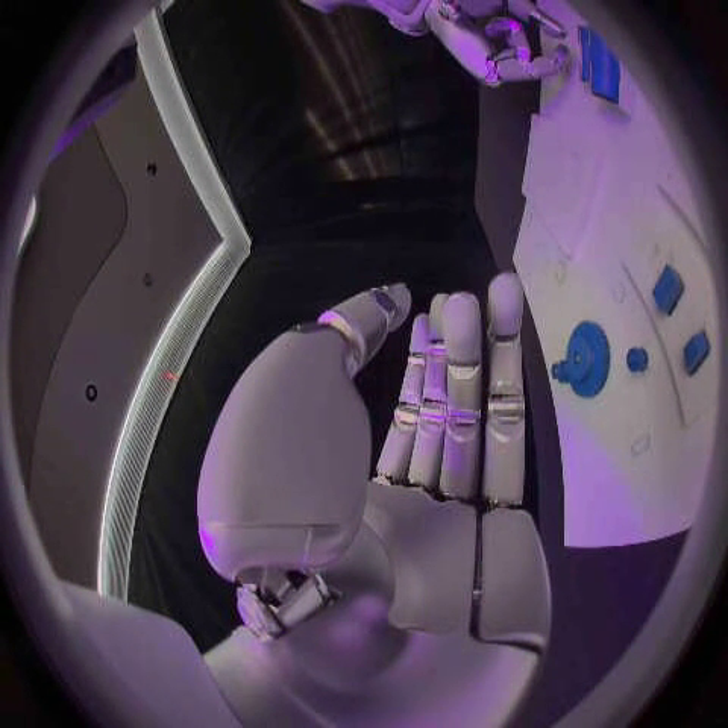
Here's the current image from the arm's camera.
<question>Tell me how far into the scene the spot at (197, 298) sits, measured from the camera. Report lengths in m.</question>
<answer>1.155 m</answer>
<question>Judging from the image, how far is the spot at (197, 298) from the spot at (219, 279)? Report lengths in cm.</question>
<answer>19.4 cm</answer>
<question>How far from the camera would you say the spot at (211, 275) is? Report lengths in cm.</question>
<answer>120.7 cm</answer>
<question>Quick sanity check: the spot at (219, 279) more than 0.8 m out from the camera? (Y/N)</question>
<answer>Y</answer>
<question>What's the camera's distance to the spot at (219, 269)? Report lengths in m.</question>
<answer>1.244 m</answer>
